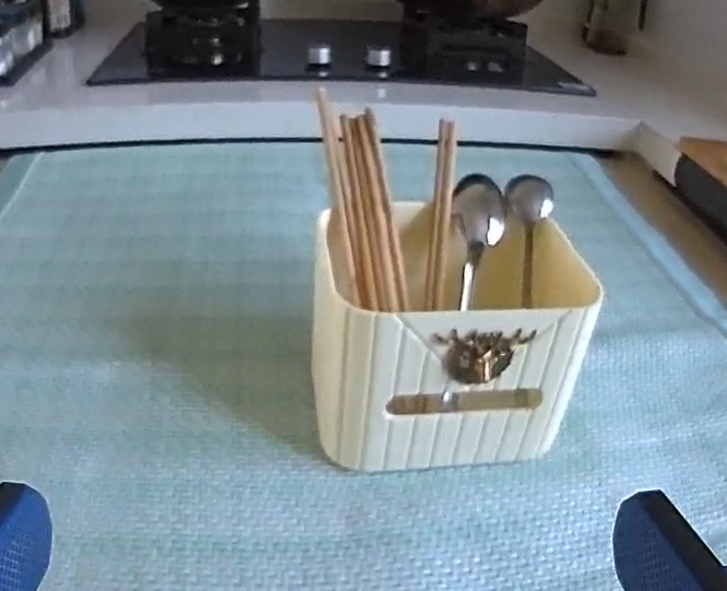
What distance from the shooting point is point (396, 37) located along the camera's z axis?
1.153 m

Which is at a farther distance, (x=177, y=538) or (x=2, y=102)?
(x=2, y=102)

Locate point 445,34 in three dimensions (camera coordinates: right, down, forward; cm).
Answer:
(13.6, -41.9, 102.7)

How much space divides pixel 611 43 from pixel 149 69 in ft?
3.038

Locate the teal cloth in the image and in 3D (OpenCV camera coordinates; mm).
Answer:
[171,410], at (-132, 79, 450)

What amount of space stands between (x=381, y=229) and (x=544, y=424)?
0.539 ft

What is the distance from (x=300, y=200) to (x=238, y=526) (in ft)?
1.385

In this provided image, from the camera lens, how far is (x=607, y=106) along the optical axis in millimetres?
927

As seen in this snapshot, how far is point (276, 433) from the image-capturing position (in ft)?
1.450

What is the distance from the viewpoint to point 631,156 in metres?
0.930

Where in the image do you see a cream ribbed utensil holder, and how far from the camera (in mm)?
[455, 377], 376 mm

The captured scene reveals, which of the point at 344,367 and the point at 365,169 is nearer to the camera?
the point at 344,367

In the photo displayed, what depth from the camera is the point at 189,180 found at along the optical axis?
747mm

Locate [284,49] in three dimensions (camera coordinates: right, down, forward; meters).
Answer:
(-0.124, -0.396, 1.033)

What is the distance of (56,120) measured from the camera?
0.778 metres

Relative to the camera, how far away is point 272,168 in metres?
0.777

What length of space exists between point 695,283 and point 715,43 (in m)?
0.603

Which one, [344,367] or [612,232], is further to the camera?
[612,232]

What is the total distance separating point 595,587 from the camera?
35.3 centimetres
